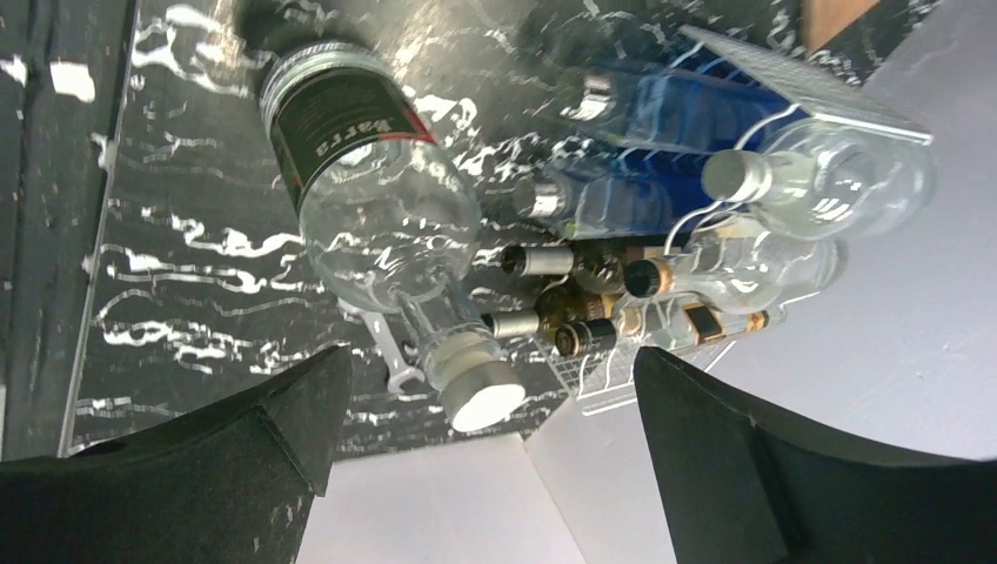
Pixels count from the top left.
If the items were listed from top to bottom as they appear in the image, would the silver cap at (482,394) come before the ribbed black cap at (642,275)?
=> No.
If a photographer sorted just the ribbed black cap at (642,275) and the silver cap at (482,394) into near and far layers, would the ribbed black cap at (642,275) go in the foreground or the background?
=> The background.
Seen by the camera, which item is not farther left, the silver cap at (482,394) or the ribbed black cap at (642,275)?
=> The ribbed black cap.
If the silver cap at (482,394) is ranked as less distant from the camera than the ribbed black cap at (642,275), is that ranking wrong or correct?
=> Correct.
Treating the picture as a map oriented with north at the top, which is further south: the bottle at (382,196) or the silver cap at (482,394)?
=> The silver cap.
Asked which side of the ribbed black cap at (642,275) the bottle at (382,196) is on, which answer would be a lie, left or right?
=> Right.
